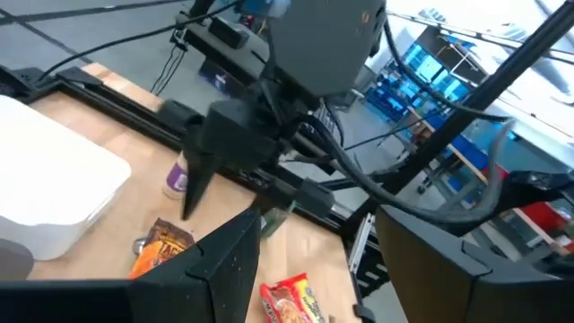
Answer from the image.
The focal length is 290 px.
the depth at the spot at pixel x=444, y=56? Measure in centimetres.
451
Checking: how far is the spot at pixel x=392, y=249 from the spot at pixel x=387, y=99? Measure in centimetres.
517
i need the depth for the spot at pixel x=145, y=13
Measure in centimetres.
363
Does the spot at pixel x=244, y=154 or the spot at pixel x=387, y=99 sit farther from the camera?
spot at pixel x=387, y=99
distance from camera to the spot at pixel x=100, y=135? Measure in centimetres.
53
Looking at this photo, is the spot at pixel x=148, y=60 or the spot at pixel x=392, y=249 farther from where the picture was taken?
spot at pixel x=148, y=60
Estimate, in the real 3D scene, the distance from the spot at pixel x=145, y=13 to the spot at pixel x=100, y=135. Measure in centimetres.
389
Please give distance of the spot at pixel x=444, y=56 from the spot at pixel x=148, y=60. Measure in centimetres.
421
